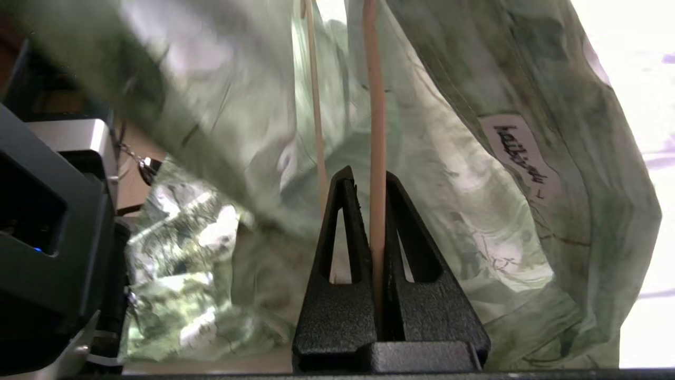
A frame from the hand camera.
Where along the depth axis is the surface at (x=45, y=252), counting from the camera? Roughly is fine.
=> 35 centimeters.
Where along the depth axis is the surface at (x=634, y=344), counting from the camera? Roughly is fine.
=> 26 centimeters.
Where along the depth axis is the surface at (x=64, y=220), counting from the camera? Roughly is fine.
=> 37 centimeters.
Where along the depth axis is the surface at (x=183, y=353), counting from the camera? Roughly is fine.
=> 32 centimeters.
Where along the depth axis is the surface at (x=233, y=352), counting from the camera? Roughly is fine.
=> 32 centimeters.
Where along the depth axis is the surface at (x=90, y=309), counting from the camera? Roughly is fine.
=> 39 centimeters.
